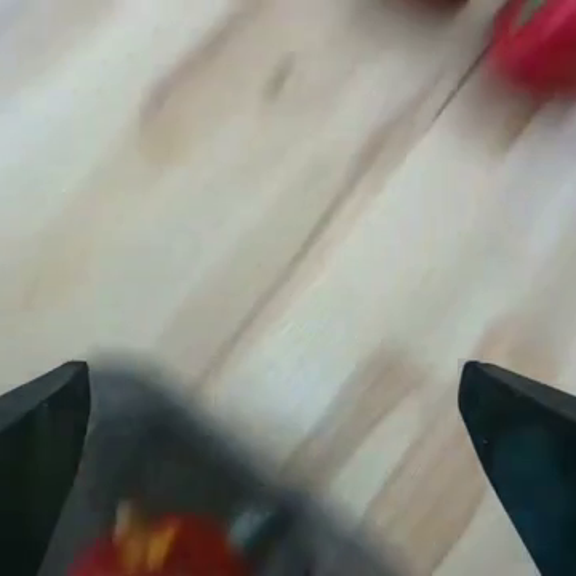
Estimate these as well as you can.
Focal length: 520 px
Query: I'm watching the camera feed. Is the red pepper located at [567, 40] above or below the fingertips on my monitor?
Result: above
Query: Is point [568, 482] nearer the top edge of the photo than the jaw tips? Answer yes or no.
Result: no
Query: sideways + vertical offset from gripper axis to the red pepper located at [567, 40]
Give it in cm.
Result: 16.1 right, 8.8 up
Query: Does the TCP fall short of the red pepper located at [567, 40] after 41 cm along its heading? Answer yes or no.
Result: no
